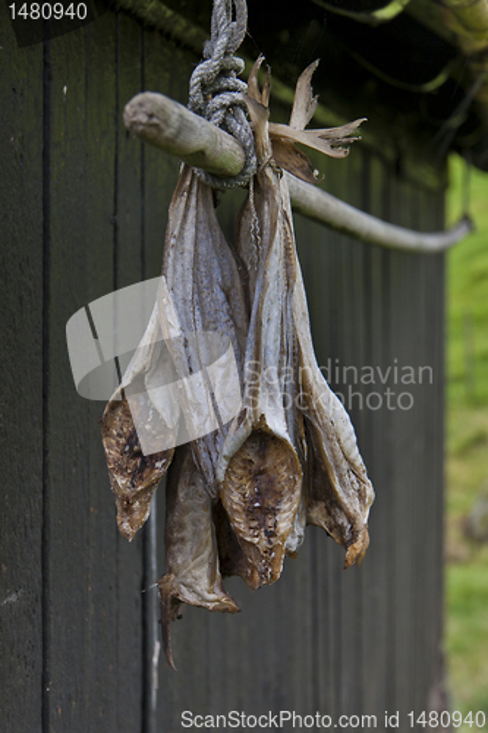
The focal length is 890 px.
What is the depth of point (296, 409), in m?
1.078
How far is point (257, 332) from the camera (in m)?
1.036
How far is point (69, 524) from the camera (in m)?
1.373
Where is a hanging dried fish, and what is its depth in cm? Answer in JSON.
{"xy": [267, 384], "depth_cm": 102.4}
